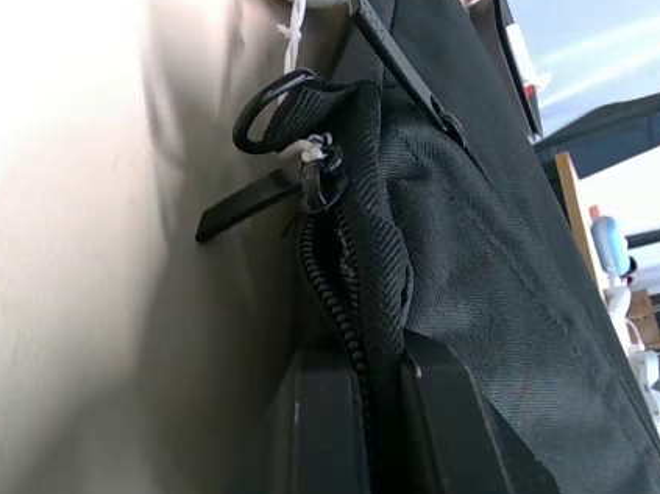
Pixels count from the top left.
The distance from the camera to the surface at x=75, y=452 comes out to 3 in.
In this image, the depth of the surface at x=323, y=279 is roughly 4 in.
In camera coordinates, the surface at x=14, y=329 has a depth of 3 in.
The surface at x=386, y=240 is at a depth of 3 in.
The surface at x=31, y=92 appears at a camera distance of 4 in.
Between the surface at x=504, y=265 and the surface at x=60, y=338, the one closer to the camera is the surface at x=60, y=338.
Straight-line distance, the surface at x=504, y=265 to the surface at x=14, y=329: 4 in.
